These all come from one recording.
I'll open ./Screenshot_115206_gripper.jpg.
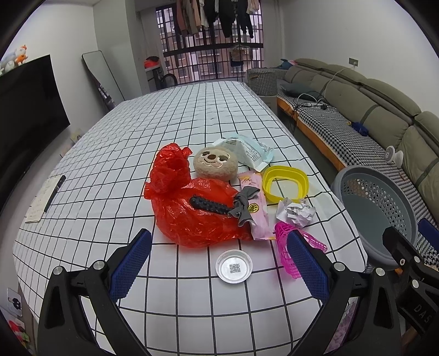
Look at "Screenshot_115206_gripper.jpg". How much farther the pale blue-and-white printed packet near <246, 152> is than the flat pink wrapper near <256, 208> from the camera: 7.9 centimetres.
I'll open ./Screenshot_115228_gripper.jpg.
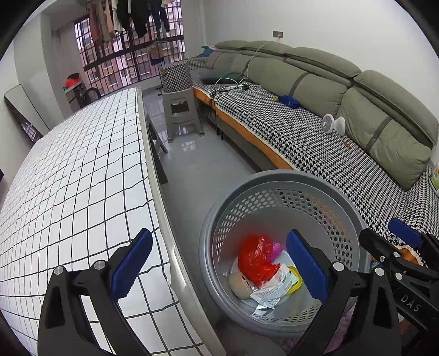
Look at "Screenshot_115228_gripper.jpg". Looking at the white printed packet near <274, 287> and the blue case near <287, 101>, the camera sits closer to the white printed packet.
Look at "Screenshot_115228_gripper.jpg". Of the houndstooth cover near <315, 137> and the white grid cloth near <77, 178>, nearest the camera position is the white grid cloth.
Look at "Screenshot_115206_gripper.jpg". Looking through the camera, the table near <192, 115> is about 50.3 centimetres away.
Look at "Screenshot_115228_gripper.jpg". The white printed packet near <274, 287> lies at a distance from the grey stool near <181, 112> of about 155.6 centimetres.
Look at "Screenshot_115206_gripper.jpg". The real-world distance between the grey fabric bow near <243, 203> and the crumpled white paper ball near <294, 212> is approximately 6.6 centimetres.
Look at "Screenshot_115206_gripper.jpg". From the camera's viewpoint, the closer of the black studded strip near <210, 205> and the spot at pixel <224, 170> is the black studded strip near <210, 205>.
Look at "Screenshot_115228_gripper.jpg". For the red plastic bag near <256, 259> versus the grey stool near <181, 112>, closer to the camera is the red plastic bag.
